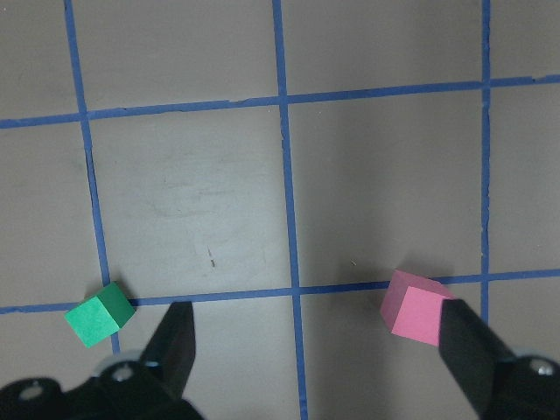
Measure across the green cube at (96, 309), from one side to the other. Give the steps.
Physical size ~ 4.9 cm
Opposite edges: (88, 297), (112, 332)
Size in the image = sqrt((112 - 88)**2 + (332 - 297)**2) = 42 px
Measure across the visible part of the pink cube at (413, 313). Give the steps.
Physical size ~ 7.4 cm
Opposite edges: (405, 336), (426, 278)
Size in the image = sqrt((426 - 405)**2 + (336 - 278)**2) = 62 px
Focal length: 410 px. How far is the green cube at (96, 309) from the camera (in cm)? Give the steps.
Distance from the camera = focal length * physical size / size in the image = 410 * 4.9 / 42 = 47.8 cm
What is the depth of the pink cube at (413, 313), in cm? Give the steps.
Distance from the camera = focal length * physical size / size in the image = 410 * 7.4 / 62 = 48.9 cm
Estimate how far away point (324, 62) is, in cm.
47.5
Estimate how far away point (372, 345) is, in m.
0.53
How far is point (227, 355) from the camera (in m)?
0.53
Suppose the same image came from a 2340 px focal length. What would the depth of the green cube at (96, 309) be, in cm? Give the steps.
Distance from the camera = focal length * physical size / size in the image = 2340 * 4.9 / 42 = 273.0 cm
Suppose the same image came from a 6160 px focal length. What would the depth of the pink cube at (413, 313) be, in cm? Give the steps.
Distance from the camera = focal length * physical size / size in the image = 6160 * 7.4 / 62 = 735.2 cm
